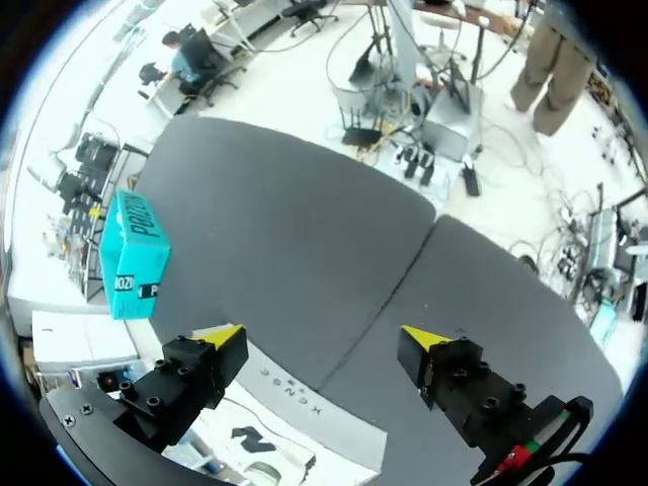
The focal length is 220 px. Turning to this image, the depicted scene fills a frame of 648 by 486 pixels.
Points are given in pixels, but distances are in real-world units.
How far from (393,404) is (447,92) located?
3.973 feet

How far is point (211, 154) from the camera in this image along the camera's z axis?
1.658 ft

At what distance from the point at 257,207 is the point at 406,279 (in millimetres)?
306

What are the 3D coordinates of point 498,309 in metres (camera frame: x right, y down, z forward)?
(0.270, 0.094, 0.240)

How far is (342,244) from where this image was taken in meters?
0.340

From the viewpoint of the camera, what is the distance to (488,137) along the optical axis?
89.0 centimetres

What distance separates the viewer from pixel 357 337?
310 mm

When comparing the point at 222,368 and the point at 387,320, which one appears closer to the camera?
the point at 222,368

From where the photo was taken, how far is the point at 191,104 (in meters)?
2.187

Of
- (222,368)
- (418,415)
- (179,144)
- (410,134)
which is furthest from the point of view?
(410,134)

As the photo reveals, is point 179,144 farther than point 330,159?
Yes

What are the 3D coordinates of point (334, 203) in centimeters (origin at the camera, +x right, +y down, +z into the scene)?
(1.7, -7.7, 35.5)

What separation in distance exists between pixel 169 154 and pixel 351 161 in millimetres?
755

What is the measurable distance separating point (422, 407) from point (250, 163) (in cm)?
59.1

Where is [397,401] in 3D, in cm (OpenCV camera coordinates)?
(11.9, 25.0, 26.9)

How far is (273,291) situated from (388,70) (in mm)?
1240

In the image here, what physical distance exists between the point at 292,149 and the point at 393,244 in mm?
277

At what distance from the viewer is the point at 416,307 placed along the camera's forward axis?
0.288m

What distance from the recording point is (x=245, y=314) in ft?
1.259

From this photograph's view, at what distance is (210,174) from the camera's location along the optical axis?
1.597ft

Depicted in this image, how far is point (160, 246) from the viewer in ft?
1.534

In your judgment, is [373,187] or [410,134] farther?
[410,134]

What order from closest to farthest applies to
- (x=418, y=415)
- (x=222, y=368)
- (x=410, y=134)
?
(x=222, y=368)
(x=418, y=415)
(x=410, y=134)
